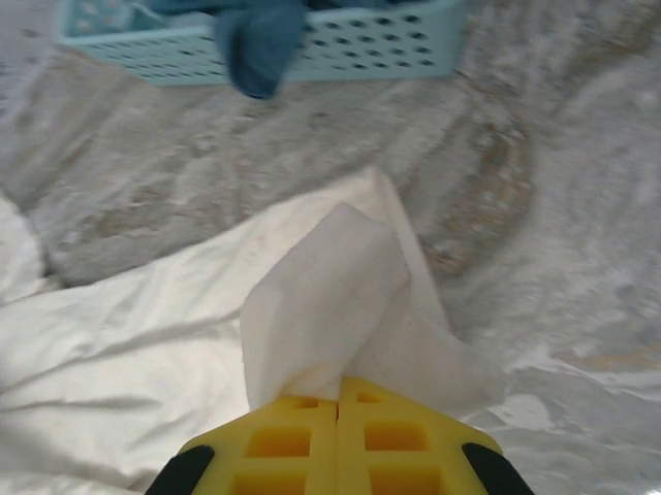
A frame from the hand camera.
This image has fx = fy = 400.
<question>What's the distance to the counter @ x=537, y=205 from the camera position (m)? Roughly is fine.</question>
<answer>0.24m.</answer>
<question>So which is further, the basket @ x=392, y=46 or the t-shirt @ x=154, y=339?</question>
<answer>The t-shirt.</answer>
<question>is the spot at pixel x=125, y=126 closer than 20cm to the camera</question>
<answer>No.</answer>
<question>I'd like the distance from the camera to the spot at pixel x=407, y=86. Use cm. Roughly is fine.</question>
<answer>28cm.</answer>
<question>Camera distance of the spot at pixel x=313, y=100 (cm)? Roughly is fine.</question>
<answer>30cm.</answer>
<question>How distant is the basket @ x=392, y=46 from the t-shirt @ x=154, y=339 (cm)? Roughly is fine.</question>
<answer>28cm.</answer>
